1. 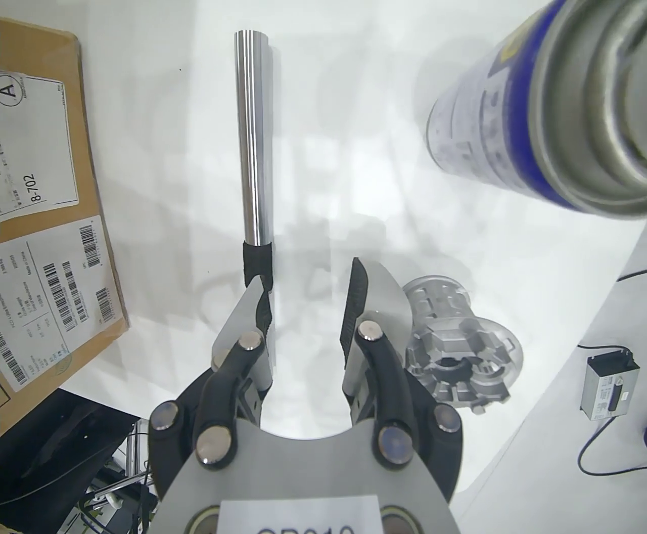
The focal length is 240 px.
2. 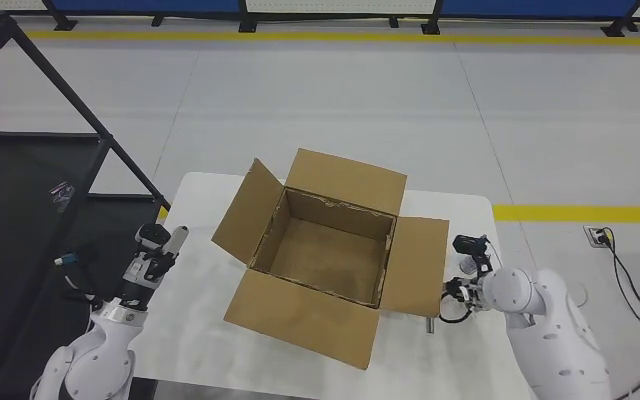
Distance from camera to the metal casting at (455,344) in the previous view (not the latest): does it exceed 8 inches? no
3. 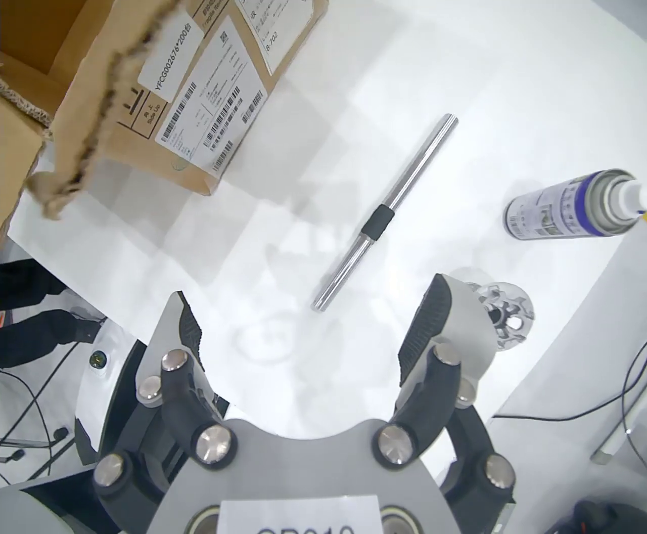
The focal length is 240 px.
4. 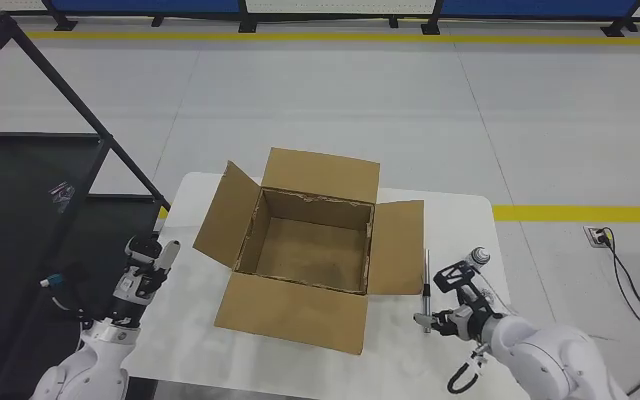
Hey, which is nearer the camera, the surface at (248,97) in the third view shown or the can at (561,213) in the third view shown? Looks like the can at (561,213) in the third view shown.
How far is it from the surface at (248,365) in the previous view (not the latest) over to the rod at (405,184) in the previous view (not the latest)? 10 inches
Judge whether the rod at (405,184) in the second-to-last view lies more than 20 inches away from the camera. no
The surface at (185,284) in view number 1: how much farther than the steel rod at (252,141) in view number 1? My estimate is 3 inches.
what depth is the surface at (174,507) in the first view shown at The camera is 2 inches from the surface at (174,507) in the first view shown.
